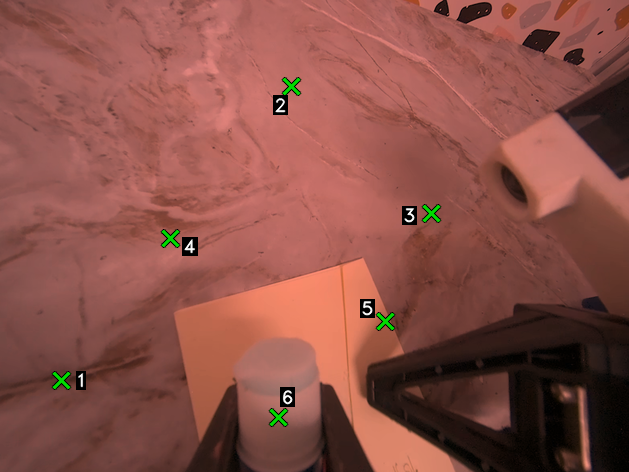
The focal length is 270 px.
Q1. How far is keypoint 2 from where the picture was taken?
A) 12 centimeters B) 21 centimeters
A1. B

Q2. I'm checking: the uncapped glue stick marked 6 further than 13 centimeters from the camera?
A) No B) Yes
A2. A

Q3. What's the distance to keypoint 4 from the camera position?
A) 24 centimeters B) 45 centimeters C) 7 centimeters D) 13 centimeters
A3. D

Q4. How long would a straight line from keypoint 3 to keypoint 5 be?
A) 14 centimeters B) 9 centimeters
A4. B

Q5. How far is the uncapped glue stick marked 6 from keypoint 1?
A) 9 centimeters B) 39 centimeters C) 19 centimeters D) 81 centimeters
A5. A

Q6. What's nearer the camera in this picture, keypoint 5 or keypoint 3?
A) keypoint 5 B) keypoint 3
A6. A

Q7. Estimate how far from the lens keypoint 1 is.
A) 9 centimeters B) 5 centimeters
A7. A

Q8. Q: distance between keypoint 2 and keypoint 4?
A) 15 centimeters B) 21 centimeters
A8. A

